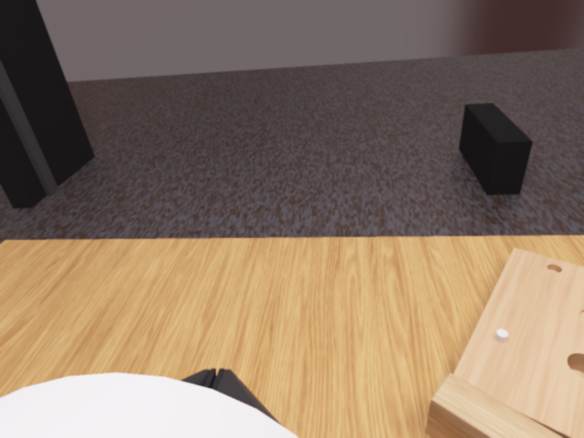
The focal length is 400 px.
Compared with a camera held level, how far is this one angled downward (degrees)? 32
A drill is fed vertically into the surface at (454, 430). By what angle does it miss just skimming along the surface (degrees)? 0
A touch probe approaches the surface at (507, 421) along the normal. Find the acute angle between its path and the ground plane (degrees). 90
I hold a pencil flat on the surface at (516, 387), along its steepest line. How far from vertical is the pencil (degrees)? 90
